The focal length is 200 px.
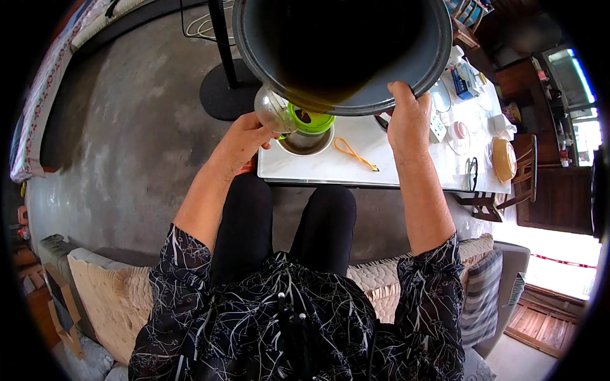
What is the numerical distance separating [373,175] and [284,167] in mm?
229

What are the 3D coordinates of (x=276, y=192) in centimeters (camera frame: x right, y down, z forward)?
(-14.2, -0.9, 88.7)

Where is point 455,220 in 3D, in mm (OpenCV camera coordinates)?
(1095, 192, 1136)

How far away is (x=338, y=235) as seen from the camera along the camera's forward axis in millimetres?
457

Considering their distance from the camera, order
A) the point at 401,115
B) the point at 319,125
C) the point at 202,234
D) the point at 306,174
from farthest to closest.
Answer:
the point at 306,174
the point at 319,125
the point at 202,234
the point at 401,115

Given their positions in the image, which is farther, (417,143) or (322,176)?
(322,176)

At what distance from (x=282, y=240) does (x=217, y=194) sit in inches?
27.37

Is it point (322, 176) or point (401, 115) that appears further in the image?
point (322, 176)

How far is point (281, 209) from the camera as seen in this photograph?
910 mm

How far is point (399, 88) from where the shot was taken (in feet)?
0.62

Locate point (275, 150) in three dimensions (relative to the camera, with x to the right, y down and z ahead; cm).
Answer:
(-7.2, -10.1, 43.8)

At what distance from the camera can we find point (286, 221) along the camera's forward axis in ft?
3.01

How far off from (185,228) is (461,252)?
1.13 m

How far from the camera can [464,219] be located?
3.762 feet

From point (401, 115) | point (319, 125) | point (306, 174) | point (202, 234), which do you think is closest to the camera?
point (401, 115)

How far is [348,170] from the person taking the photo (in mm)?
473

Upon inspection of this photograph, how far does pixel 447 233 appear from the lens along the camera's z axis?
226mm

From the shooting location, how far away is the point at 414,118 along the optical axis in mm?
186

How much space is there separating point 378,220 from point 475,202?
2.982ft

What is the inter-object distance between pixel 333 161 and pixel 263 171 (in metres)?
0.17

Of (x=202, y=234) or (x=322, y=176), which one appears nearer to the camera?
(x=202, y=234)

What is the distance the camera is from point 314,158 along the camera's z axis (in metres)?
0.46

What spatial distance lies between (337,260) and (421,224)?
27.2 cm
